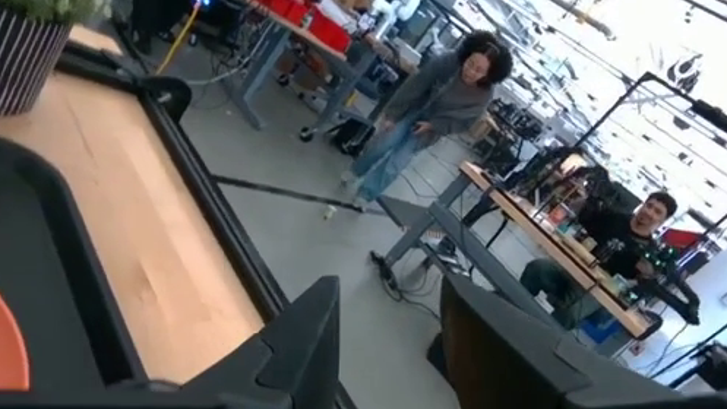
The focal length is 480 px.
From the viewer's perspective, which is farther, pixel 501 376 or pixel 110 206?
pixel 110 206

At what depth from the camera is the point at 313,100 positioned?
419.2 centimetres

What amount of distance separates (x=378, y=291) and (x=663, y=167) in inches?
85.97

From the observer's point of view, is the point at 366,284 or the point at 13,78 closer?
the point at 13,78

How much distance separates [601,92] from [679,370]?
2.28 metres

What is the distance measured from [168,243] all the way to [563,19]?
415.7 centimetres

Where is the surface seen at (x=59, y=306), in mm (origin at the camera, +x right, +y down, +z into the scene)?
(-234, 78, 349)

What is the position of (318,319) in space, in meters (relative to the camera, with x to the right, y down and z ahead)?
(-0.008, 0.019, 0.079)

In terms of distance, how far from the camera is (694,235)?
10.301ft

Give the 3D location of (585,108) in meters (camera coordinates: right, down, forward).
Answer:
(1.729, -0.745, 3.746)

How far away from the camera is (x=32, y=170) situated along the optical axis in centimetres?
41.7

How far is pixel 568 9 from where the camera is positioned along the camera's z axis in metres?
3.86

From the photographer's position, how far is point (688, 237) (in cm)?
315.8

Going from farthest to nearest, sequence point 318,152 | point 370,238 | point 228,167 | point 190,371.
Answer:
point 318,152, point 370,238, point 228,167, point 190,371

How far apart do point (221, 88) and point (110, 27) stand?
2.575 ft

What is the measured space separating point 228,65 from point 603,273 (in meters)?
2.85

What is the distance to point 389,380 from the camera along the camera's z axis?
6.687 feet

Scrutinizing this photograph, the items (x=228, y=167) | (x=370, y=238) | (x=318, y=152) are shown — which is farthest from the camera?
(x=318, y=152)

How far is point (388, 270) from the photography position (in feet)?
9.13

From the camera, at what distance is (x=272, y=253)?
2.18 m

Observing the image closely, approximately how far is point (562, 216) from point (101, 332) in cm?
254.5

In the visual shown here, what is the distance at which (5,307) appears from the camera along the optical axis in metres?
0.27

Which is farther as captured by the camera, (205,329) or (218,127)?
(218,127)
